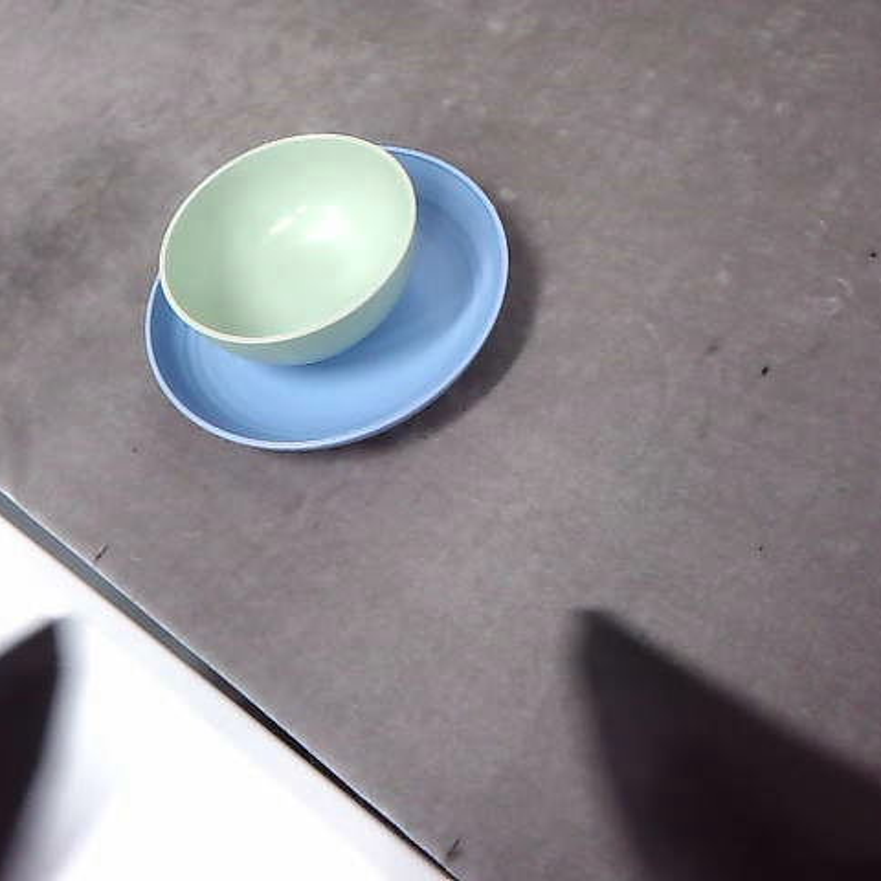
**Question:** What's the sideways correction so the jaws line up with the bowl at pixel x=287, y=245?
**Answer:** About 0.019 m left, I think.

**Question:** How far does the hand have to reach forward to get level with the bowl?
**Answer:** Close to 0.372 m.

